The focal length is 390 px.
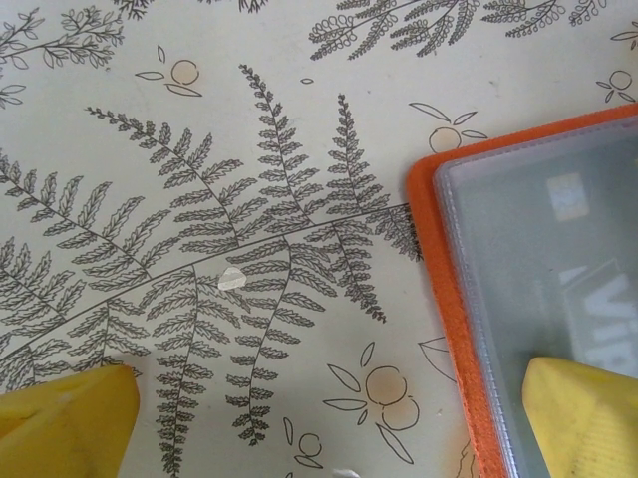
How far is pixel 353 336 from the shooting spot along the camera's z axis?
3.99 inches

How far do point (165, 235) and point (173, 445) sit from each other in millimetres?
54

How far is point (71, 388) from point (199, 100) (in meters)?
0.08

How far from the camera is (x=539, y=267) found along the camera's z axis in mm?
100

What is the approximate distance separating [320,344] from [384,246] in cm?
3.1

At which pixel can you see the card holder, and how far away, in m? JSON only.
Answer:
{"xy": [447, 289], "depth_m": 0.100}

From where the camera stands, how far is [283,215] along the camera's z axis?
104mm

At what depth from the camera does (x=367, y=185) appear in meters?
0.10

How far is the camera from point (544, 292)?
10.0 cm

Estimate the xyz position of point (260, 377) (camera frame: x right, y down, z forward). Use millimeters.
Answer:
(-16, 36, 100)

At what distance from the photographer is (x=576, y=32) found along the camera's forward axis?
0.353 ft

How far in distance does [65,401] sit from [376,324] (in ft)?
0.23

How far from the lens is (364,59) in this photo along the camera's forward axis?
0.350 ft

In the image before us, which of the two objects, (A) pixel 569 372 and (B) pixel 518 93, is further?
(B) pixel 518 93

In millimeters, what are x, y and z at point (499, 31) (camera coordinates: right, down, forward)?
(50, -58, 108)

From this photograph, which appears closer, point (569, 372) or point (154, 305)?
point (569, 372)

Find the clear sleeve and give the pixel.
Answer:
(538, 229)

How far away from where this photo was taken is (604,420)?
0.222 ft
